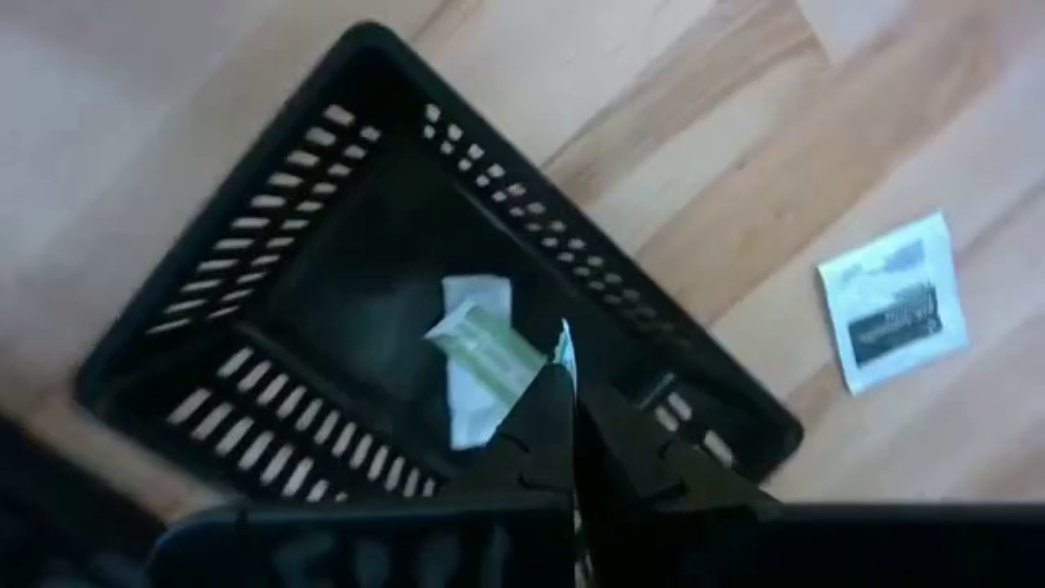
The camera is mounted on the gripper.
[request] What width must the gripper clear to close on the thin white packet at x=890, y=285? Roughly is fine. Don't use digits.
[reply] five centimetres
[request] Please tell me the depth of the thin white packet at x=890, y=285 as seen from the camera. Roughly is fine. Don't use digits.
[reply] twenty centimetres
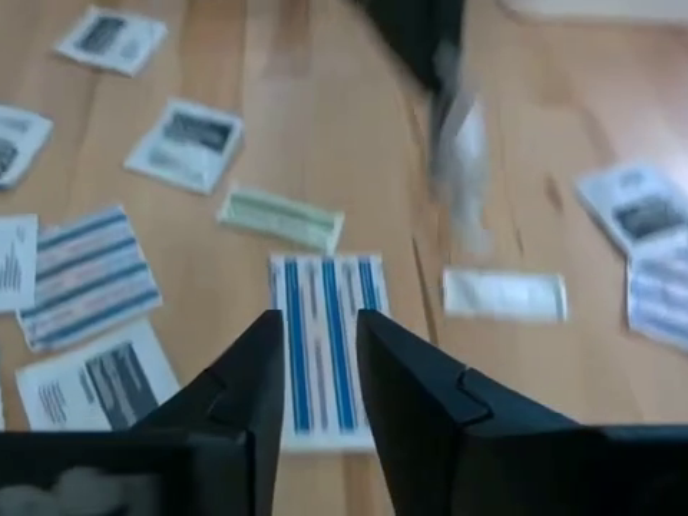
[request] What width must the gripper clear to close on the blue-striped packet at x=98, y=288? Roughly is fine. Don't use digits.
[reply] five centimetres
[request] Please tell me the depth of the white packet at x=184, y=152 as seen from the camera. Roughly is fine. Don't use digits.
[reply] twenty-five centimetres
